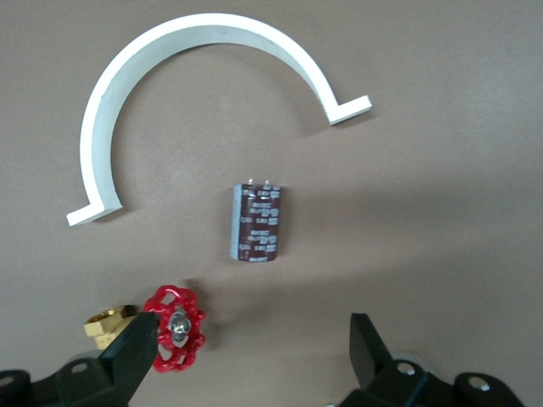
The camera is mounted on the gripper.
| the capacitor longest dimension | 4.5 cm |
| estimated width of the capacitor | 2.8 cm |
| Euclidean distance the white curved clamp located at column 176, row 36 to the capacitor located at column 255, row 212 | 11.7 cm |
